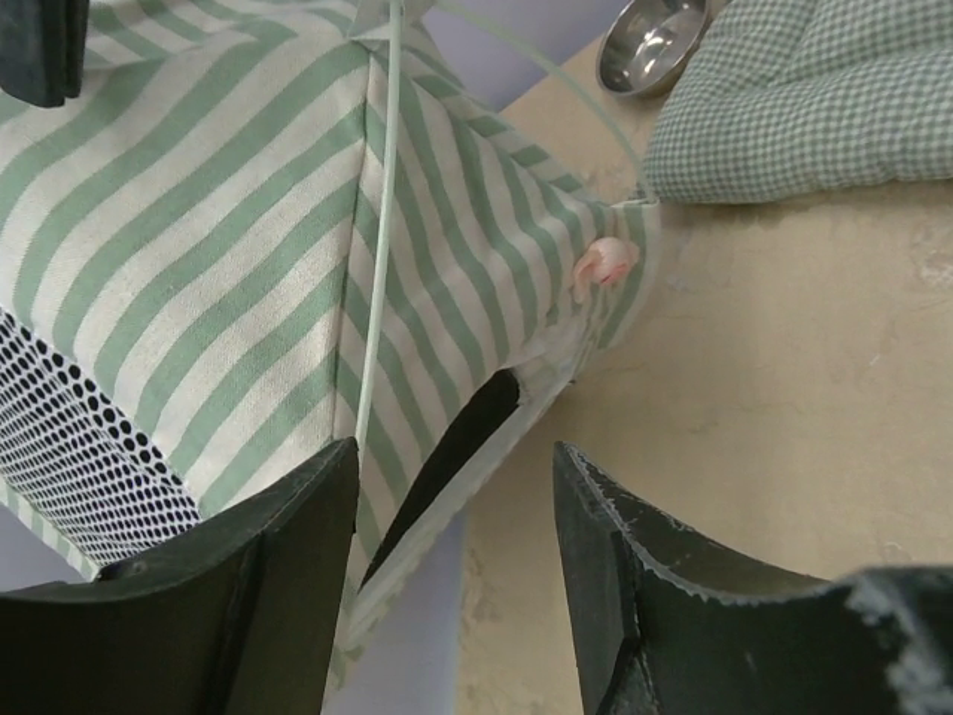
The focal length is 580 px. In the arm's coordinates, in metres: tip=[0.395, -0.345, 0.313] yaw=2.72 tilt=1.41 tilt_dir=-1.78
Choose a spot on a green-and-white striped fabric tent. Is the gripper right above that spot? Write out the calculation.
Green-and-white striped fabric tent: at (225, 253)
Going straight down, the gripper lands at: (881, 558)
Error right in the picture ≈ -0.051 m
Error up in the picture ≈ 0.068 m
Picture right, in the arm's axes = (cos(yaw), sin(yaw)) = (cos(2.72), sin(2.72)) = (-0.912, 0.409)
Picture up, in the arm's axes = (-sin(yaw), cos(yaw)) = (-0.409, -0.912)
Move = error right * picture right + error up * picture up = -0.051 * (-0.912, 0.409) + 0.068 * (-0.409, -0.912) = (0.019, -0.083) m
New position = tip + move = (0.395, -0.345) + (0.019, -0.083) = (0.414, -0.428) m
Length of the move = sqrt(0.019^2 + (-0.083)^2) = 0.085 m
Lined up (within 0.02 m)? 0.085 >= 0.02, so no
